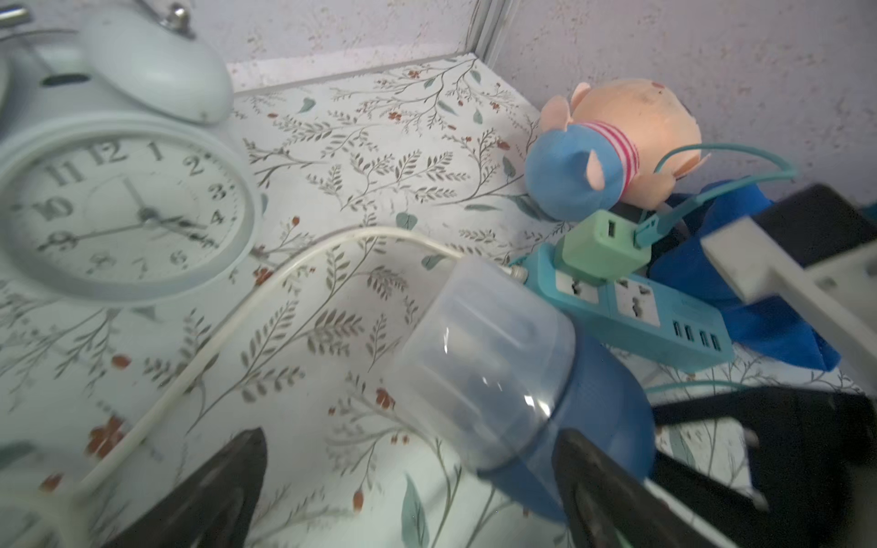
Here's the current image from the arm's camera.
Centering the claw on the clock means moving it 0.121 m to the left and 0.051 m up.
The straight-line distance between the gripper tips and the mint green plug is 0.167 m.
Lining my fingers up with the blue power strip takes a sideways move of 0.159 m to the right.
